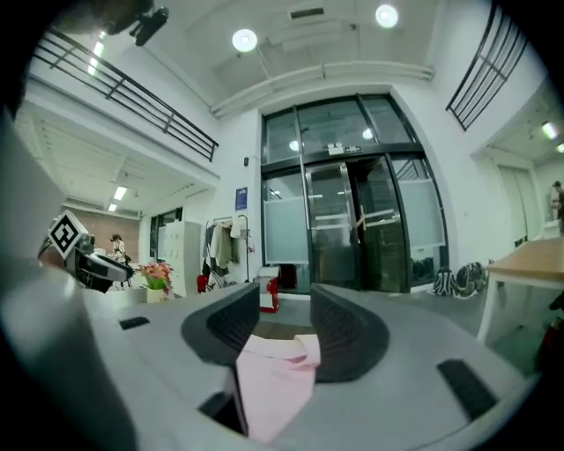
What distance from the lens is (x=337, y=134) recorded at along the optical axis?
8.016 feet

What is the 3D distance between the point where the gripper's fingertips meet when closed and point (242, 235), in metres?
2.40

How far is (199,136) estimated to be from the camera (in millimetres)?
2583

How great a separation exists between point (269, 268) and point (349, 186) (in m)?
1.99

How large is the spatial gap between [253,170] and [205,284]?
2347mm

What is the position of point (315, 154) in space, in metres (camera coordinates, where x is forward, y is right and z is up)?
(2.397, 0.627, 1.284)

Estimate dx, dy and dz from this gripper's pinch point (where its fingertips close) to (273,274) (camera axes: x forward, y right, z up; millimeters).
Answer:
(1873, -150, -791)

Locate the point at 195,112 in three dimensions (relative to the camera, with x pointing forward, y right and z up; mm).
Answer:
(2393, -2211, 2704)

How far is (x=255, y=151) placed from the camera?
8.683ft

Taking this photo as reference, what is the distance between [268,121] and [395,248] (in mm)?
4135

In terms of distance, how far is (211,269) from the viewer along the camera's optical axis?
2164 millimetres

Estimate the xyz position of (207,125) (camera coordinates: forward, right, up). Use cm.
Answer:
(282.7, -204.4, 254.9)

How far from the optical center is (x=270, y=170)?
2709mm

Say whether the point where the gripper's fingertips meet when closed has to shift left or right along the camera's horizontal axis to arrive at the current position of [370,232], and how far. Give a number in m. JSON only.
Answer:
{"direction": "right", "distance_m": 1.439}

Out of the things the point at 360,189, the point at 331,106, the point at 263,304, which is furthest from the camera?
the point at 331,106

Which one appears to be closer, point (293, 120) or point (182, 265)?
point (182, 265)

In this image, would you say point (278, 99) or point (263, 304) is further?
point (278, 99)

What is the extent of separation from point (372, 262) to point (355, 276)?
1.178 feet

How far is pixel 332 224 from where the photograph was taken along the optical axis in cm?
219.7

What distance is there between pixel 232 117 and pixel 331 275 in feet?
15.39

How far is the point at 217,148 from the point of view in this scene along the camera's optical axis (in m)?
3.11

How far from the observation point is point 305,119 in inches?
108.93

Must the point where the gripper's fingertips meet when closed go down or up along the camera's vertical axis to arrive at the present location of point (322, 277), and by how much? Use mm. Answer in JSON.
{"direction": "down", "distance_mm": 933}

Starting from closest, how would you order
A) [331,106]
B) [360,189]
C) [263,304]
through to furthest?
1. [263,304]
2. [360,189]
3. [331,106]

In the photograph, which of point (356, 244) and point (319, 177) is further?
point (319, 177)

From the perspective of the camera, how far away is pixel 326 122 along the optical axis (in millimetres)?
2570

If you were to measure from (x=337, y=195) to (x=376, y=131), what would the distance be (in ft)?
5.55
